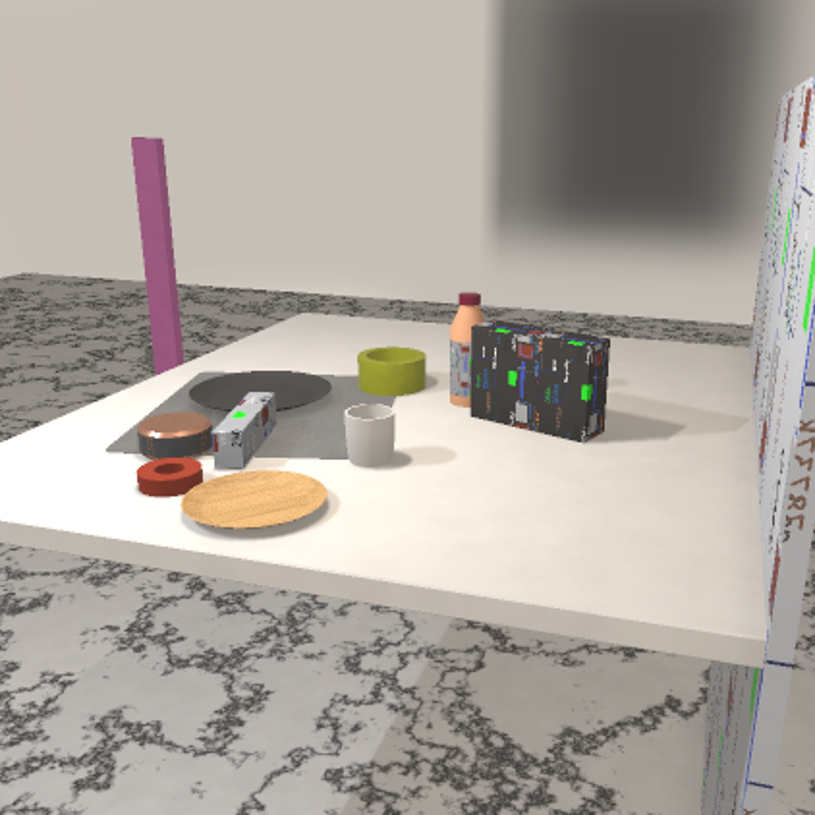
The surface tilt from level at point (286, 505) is 0°.
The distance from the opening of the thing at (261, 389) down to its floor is 1.2 cm.
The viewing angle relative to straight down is 72°.
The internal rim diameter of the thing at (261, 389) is 19.3 cm.
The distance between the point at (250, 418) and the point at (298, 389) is 25.9 cm.
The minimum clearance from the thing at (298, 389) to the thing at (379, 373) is 4.5 cm.
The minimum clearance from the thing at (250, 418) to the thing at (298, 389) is 1.2 cm.
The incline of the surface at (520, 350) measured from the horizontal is 90°.
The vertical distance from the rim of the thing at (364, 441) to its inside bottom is 5.6 cm.
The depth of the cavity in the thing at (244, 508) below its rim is 0.9 cm.
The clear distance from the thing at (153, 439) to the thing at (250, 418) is 2.1 cm.
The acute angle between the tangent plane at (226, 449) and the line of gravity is 0°.
